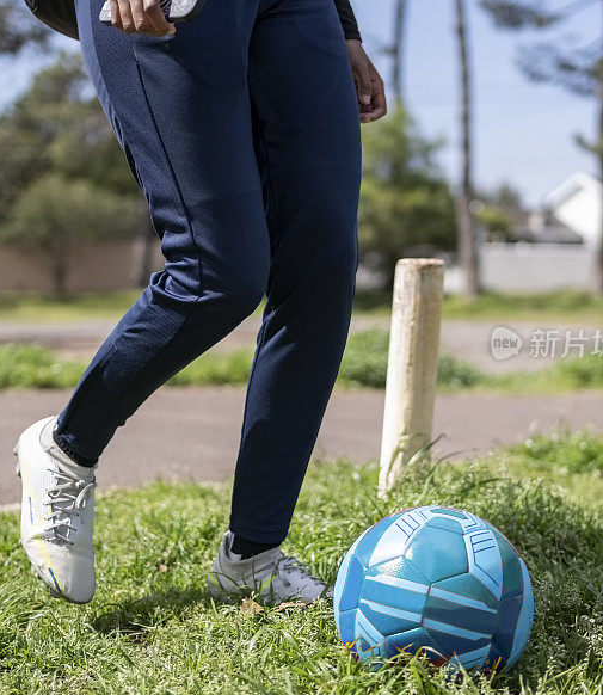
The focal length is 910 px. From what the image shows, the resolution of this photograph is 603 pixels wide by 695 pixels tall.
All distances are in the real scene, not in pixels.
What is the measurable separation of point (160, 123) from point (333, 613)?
105 cm

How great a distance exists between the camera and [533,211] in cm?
7461

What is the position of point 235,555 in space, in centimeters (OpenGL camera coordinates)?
(-15, -47, -206)

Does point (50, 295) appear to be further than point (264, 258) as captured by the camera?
Yes

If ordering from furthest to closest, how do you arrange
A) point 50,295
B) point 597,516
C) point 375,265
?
point 50,295 → point 375,265 → point 597,516

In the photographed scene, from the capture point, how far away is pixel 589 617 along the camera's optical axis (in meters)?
1.96

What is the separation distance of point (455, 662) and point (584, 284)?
3647 cm

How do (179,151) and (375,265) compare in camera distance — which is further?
(375,265)

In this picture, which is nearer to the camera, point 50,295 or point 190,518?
point 190,518

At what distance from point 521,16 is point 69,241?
61.0 feet

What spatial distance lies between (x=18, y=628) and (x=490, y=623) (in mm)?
1015

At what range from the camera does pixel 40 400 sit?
6.20 meters

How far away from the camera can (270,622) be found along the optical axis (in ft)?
6.34

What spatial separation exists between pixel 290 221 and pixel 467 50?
70.6ft

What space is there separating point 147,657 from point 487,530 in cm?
73

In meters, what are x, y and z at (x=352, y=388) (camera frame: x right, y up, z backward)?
(0.41, -0.33, -7.25)

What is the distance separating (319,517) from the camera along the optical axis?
8.53 ft

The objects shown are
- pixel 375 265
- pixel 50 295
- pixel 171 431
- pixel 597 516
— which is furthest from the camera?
pixel 50 295

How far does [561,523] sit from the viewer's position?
253cm

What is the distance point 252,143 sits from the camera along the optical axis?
6.12 ft

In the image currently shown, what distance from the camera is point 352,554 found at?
1861 mm

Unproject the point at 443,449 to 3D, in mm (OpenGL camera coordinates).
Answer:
(658, -473, -4234)

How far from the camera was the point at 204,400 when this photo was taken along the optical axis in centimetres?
640
